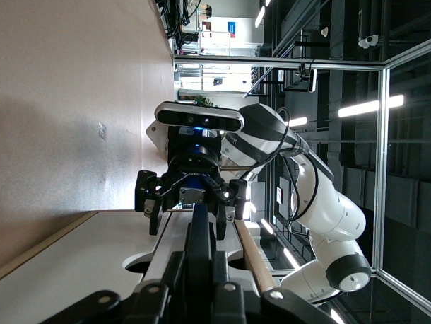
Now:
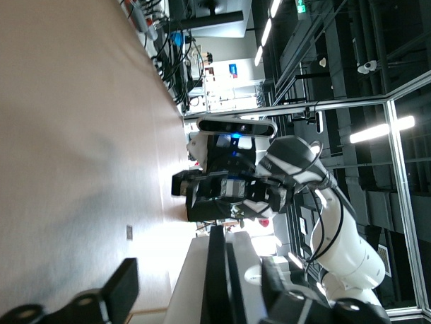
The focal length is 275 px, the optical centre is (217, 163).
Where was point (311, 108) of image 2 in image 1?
[306, 65]
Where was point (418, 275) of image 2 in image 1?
[379, 240]
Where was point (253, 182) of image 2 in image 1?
moved
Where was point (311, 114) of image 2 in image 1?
[306, 71]
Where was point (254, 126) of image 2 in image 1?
moved
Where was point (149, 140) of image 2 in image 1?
[133, 53]
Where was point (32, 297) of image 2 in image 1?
out of view
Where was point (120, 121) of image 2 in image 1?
[101, 8]
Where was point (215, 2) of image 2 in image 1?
out of view
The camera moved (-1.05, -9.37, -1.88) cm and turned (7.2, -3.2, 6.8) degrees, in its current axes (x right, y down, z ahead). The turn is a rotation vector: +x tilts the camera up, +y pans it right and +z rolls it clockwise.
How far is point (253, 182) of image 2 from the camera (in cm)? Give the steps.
Same point in image 1: it moved, so can't triangulate
Depth by eye ≈ 41.2 cm
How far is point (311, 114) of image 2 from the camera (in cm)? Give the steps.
Same point in image 1: (306, 71)
Lens distortion: small
With the camera's turn undone = (306, 71) rotated by (-7.2, 3.2, -6.8) degrees = (310, 96)
Parallax in y = 96 − 114 = -18 px
Pixels from centre = 96 − 163 = -67 px
Depth = (focal length × move down − pixels from centre × move ahead) ÷ parallax = (275 × (-9.37) − (-67) × (-1.88)) ÷ (-18) = (-2576.75 − 125.96) ÷ (-18) = -2702.71 ÷ (-18) = 150.2 cm
